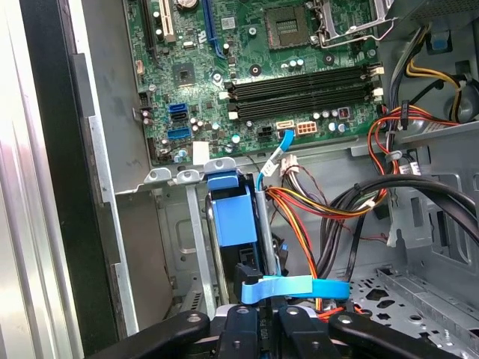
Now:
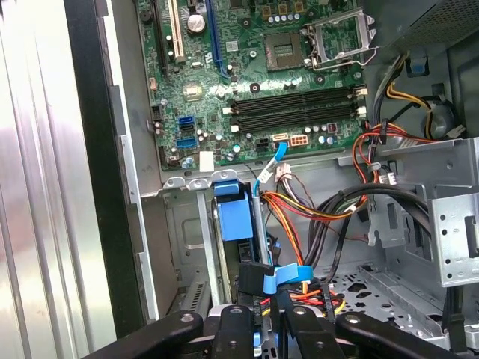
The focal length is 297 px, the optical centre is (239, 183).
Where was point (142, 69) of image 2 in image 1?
[128, 51]
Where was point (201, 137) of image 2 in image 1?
[195, 127]
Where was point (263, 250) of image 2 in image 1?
[268, 254]
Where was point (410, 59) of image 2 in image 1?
[431, 34]
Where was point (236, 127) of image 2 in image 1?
[235, 114]
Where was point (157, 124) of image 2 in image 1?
[145, 113]
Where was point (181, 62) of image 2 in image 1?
[171, 42]
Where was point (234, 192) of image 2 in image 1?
[232, 186]
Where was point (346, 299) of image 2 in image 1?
[365, 309]
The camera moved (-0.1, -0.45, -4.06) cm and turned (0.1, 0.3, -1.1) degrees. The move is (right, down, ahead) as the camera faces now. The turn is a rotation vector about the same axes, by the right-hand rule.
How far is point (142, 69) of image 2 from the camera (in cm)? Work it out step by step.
Match in image 1: (128, 51)
Lens distortion: small
Without the rotation = (128, 51) rotated by (-0.1, -0.3, 1.1) degrees = (129, 49)
Shift in y = 49 - 69 = -20 px
Pixels from centre = 49 - 183 = -134 px
Depth = (focal length × move down - pixels from centre × move ahead) / shift = (297 × (-0.45) - (-134) × (-4.06)) / (-20) = (-133.65 - 544.04) / (-20) = -677.69 / (-20) = 33.9 cm
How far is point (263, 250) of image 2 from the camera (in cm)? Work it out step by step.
Match in image 1: (268, 254)
Lens distortion: small
Without the rotation = (268, 254) rotated by (-0.1, -0.3, 1.1) degrees = (265, 255)
Shift in y = 255 - 250 = 5 px, too small to triangulate
Depth by eye ≈ 21.4 cm
